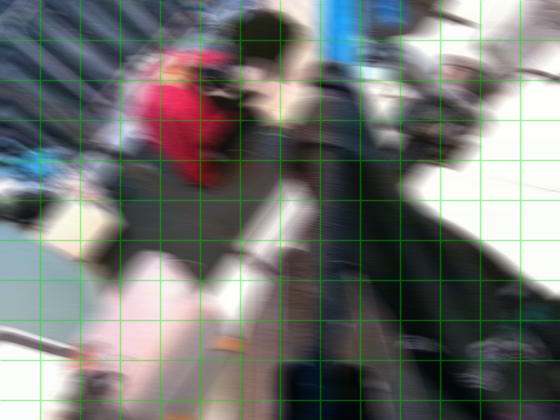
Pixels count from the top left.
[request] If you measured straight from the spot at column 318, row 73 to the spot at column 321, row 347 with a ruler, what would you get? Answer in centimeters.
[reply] 7.0 centimetres.
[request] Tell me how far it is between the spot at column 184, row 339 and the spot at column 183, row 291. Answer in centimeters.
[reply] 15.3 centimetres.
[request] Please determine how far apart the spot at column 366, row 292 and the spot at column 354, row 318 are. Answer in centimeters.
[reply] 0.8 centimetres.
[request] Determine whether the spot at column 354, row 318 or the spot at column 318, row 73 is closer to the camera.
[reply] The spot at column 354, row 318.
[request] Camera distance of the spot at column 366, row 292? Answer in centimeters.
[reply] 7.8 centimetres.
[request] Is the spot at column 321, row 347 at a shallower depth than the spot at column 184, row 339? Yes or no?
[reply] Yes.
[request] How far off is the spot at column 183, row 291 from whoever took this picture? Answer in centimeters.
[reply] 115.7 centimetres.
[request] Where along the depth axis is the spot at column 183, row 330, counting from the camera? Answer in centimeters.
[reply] 107.8 centimetres.
